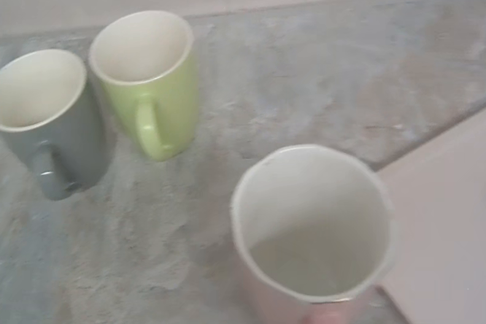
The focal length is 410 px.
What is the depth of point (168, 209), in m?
0.351
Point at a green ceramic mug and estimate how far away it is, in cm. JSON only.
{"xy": [142, 61], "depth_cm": 36.4}
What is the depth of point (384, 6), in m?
0.469
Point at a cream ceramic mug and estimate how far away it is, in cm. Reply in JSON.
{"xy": [310, 201], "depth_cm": 26.3}
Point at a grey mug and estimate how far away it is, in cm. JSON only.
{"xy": [40, 101], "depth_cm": 35.0}
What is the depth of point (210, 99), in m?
0.420
